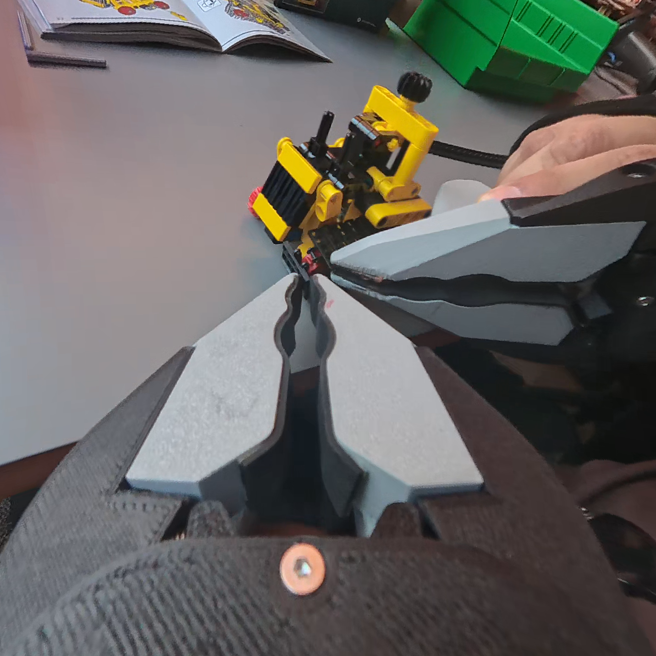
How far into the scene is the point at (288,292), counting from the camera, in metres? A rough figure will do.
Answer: 0.12 metres
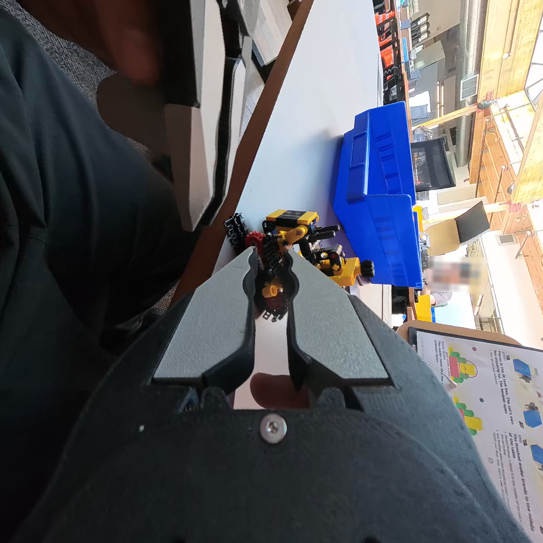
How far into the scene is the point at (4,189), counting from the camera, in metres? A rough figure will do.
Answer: 0.17 metres
